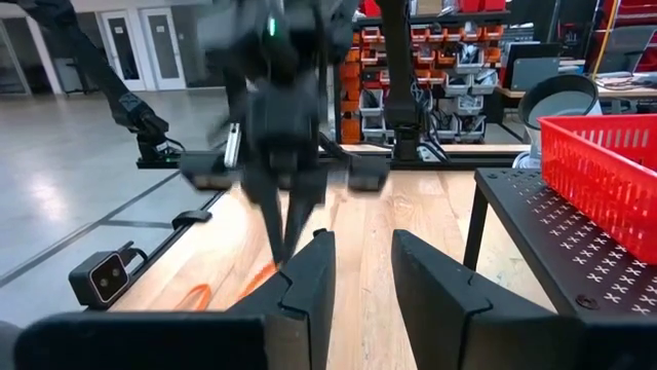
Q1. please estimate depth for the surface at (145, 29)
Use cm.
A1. 484.5 centimetres

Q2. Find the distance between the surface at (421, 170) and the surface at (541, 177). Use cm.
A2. 39.5 centimetres

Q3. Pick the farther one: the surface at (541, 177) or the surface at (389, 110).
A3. the surface at (389, 110)

